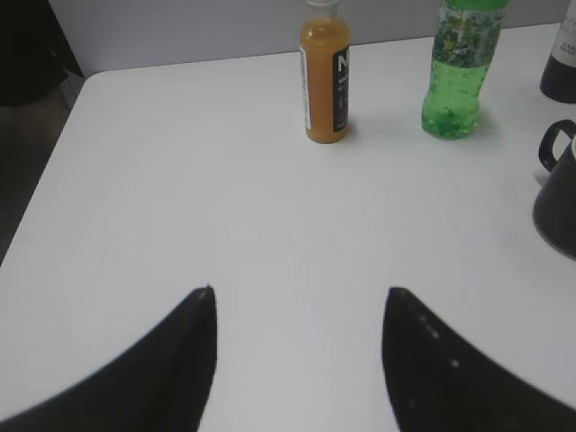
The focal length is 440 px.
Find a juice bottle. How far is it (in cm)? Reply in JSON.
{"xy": [325, 35], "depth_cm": 39.9}
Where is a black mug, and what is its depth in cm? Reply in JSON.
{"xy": [554, 206], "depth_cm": 35.2}
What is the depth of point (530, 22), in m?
0.63
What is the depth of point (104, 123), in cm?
52.1
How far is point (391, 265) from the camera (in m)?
0.37
